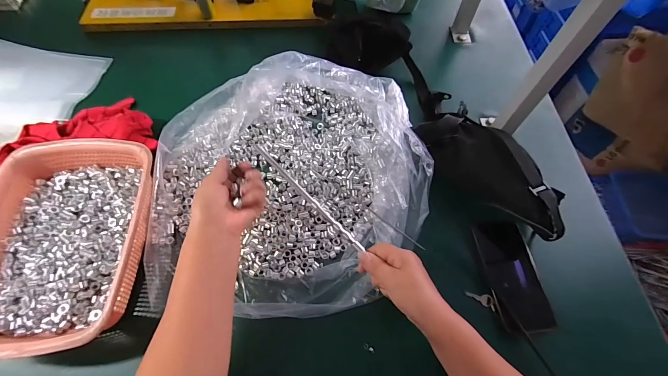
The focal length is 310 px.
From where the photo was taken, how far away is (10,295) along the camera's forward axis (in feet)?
1.360

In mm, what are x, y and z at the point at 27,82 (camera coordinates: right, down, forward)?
(-649, -223, 654)

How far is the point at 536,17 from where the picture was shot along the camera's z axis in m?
1.341

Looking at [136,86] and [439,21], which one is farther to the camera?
[136,86]

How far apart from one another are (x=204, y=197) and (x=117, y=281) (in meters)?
0.154

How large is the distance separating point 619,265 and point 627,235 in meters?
0.930

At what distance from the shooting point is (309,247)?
1.566 ft

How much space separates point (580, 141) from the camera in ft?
4.227

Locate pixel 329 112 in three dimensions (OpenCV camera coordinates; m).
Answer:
(-0.010, -0.150, 0.610)

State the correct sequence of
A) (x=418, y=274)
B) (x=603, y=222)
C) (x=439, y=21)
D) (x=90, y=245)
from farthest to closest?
(x=439, y=21) > (x=603, y=222) > (x=90, y=245) > (x=418, y=274)

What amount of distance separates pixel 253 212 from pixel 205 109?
0.213m

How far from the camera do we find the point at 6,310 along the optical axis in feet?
1.332

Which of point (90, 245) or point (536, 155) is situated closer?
point (90, 245)

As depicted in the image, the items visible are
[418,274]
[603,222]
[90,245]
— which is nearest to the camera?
[418,274]

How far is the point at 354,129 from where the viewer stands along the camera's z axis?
56.2 cm

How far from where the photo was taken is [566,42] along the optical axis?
393mm

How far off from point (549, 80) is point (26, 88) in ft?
3.208

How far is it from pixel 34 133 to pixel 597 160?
1.705 m

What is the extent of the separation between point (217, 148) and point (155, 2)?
47.6cm

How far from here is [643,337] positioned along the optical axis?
42.7 cm

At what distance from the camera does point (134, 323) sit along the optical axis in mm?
442

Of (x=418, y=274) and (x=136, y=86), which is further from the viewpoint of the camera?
(x=136, y=86)

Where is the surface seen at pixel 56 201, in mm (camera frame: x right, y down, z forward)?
(-435, 22, 484)
